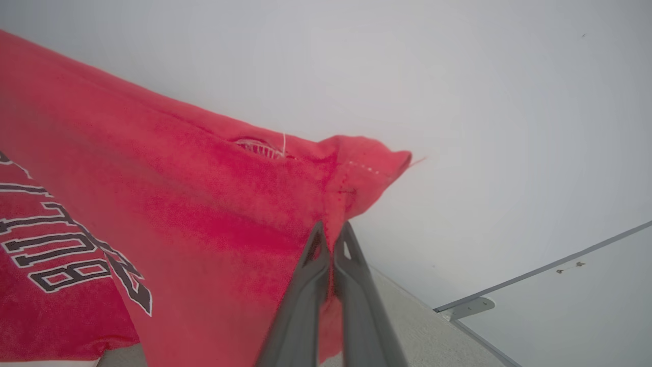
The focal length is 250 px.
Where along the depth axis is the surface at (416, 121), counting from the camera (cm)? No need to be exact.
37 cm

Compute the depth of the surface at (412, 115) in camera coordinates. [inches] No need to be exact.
14 in

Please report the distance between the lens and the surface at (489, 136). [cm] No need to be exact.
33 cm

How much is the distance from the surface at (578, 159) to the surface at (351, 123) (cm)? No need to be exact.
30 cm

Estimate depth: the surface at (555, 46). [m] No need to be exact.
0.25 m

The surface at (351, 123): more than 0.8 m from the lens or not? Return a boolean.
false

